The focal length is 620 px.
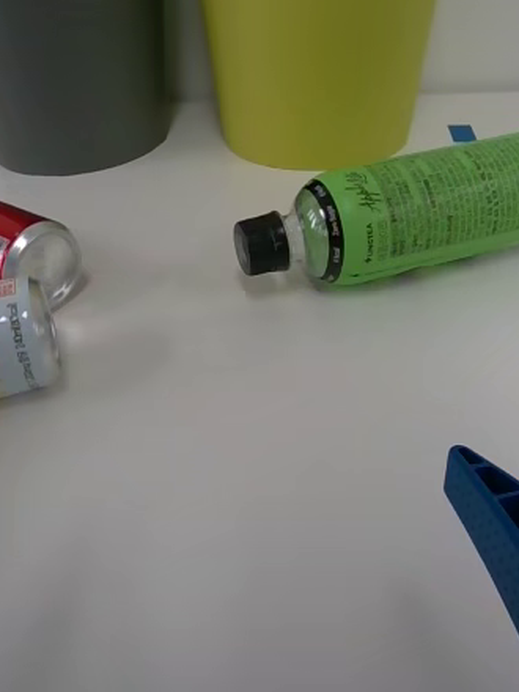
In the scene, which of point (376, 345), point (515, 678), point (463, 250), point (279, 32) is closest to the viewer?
point (515, 678)

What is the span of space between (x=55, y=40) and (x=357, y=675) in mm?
422

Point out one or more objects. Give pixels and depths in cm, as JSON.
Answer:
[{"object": "matt white table", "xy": [252, 544], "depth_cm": 23.0}, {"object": "green bottle", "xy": [439, 206], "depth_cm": 31.7}]

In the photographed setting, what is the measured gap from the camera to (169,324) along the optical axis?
0.33m

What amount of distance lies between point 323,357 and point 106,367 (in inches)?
4.22

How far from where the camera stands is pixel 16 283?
27.3 centimetres

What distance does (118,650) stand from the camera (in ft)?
0.67

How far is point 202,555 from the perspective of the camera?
227 mm

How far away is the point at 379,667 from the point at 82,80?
41.7 cm

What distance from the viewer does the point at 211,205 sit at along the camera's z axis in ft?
1.42

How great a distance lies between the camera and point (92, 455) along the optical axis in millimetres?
263

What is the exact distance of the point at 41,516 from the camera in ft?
0.79

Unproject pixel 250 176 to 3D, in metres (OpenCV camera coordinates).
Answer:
(-0.007, -0.130, 0.466)

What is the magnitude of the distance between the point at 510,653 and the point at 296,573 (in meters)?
0.07

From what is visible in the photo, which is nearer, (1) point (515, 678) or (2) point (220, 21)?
(1) point (515, 678)

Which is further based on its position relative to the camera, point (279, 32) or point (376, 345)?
point (279, 32)

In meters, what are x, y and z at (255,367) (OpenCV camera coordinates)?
(-0.002, 0.010, 0.302)

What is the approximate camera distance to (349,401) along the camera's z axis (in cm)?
28.3
